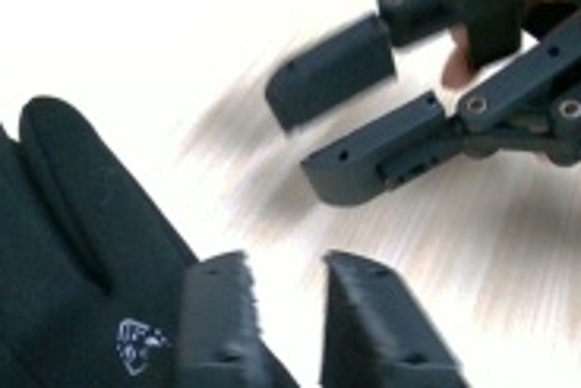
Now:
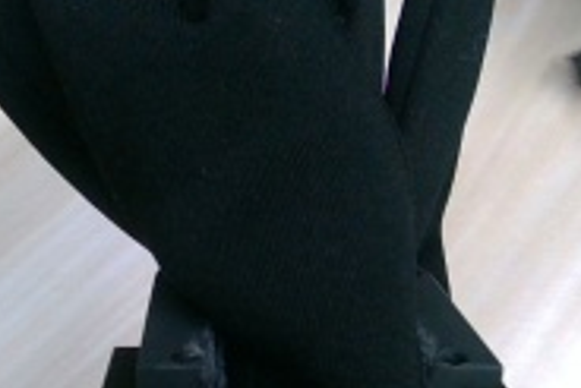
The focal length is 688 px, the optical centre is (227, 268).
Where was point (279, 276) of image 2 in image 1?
moved
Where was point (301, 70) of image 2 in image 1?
moved
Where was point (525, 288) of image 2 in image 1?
out of view
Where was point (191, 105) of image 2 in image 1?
moved
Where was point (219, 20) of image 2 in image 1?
moved
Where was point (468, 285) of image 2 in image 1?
out of view
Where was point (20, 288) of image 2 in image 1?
out of view
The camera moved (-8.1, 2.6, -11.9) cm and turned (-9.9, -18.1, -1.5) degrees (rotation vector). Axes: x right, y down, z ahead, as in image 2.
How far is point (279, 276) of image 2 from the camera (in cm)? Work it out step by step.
Same point in image 1: it moved, so can't triangulate
Depth by eye ≈ 8.4 cm
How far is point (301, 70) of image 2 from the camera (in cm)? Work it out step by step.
Same point in image 1: it moved, so can't triangulate
Depth by eye ≈ 8.5 cm
